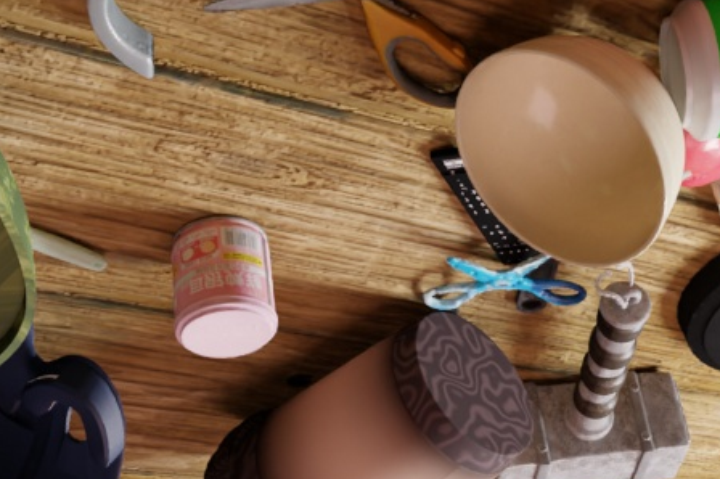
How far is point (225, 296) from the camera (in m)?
0.971
